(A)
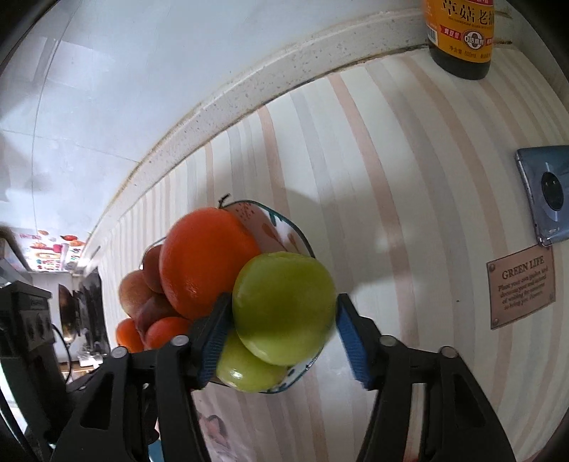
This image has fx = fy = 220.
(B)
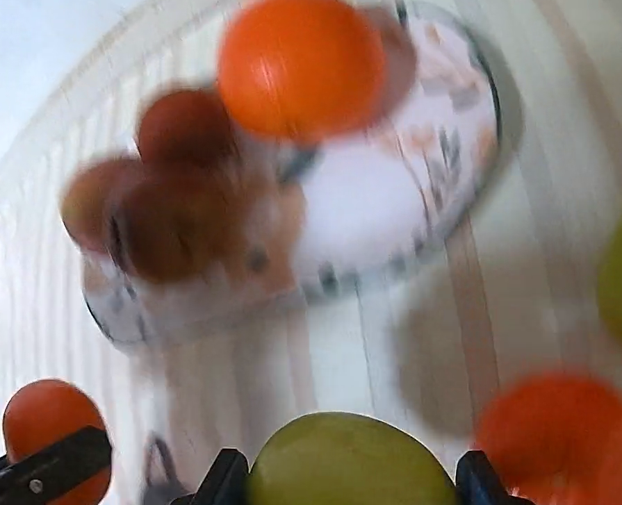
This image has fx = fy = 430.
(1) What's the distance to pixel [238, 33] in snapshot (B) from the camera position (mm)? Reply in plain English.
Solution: Pixel [238, 33] in snapshot (B) is at a depth of 160mm.
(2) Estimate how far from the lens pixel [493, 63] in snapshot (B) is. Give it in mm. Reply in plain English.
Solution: The distance between the lens and pixel [493, 63] in snapshot (B) is 185mm.
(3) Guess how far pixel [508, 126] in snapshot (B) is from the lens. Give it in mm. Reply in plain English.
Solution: The camera depth at pixel [508, 126] in snapshot (B) is 174mm.
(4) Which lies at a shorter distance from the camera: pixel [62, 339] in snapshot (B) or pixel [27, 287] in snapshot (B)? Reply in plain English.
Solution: Of pixel [62, 339] in snapshot (B) and pixel [27, 287] in snapshot (B), the lower depth value goes to pixel [62, 339] in snapshot (B).
